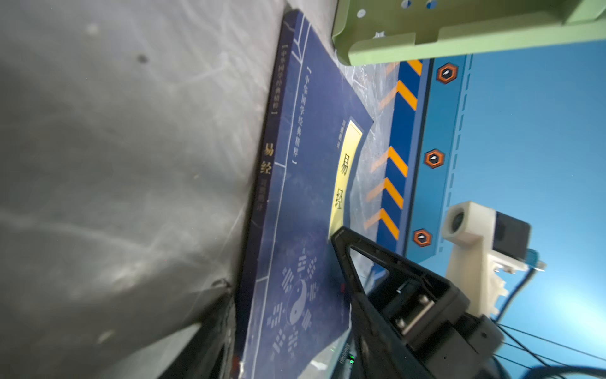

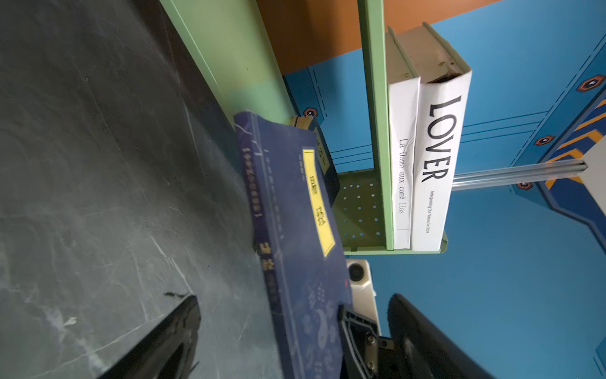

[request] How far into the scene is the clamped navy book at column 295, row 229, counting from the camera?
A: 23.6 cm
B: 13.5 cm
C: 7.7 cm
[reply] B
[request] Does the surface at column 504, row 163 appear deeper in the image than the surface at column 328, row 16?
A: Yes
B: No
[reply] A
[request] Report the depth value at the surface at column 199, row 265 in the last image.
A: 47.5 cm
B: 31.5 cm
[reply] B
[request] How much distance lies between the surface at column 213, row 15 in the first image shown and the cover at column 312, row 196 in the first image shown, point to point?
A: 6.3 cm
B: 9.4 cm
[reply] B
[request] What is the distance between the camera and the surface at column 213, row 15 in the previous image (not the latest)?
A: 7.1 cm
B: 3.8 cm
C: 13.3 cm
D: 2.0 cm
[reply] A
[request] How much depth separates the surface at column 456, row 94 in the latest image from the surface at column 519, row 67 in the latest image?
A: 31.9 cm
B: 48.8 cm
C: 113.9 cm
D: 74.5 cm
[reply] A
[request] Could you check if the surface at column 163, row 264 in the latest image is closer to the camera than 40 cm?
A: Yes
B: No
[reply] A
